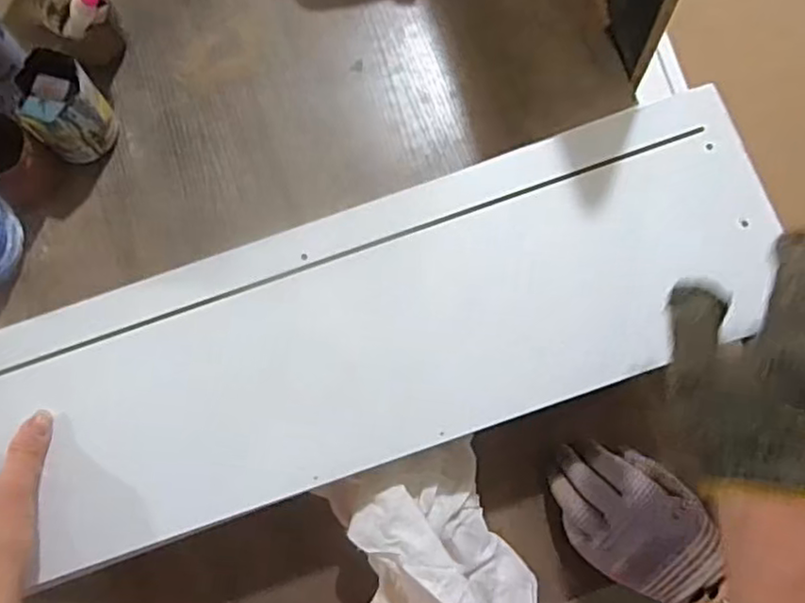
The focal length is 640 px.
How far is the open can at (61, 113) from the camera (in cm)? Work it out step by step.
Opposite edges: (18, 73), (116, 145)
Actual span ≈ 10.9 cm
Span in pixels = √((116 - 18)² + (145 - 73)²) = 122 px
Depth = focal length · actual span / span in pixels = 640 · 10.9 / 122 = 57.2 cm
